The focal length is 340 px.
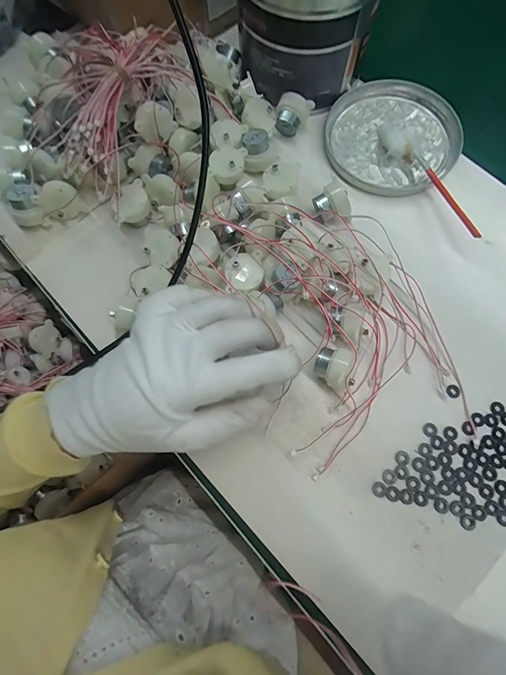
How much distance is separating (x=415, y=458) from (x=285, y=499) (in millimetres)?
105

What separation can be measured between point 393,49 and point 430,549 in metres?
1.76

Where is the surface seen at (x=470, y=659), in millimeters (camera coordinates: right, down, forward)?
(83, 122, 129)

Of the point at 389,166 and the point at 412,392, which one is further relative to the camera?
the point at 389,166

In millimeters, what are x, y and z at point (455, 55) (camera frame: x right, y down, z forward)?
(827, -1149, 1387)

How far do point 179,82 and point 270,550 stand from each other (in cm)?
40.2

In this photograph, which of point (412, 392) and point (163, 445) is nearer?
point (163, 445)

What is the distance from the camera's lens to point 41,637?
17.9 cm

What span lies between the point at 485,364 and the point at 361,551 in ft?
0.59

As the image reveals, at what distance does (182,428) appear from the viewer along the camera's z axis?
0.734 ft

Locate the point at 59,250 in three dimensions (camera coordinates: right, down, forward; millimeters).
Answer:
(-182, -82, 320)

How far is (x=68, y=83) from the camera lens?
294 mm

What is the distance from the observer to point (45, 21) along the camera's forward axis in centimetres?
39.7

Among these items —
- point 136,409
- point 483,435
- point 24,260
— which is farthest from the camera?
point 24,260

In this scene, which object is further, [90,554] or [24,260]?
[24,260]

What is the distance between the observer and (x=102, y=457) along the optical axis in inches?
14.62

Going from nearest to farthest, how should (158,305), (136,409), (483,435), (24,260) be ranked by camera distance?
(136,409) < (158,305) < (483,435) < (24,260)

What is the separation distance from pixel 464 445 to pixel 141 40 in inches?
16.88

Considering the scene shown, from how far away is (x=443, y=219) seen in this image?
321 millimetres

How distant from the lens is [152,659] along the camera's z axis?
0.20m

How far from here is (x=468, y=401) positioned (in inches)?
10.70

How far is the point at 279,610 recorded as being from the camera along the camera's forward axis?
339 mm

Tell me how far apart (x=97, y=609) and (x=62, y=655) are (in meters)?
0.03
